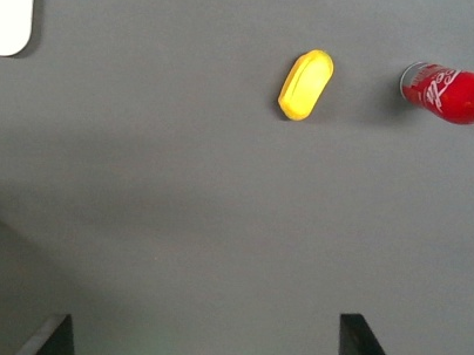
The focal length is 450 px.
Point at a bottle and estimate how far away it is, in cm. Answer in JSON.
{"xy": [462, 97], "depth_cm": 40.9}
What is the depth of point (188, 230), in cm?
59.7
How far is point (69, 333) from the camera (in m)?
0.140
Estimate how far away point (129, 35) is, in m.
0.520
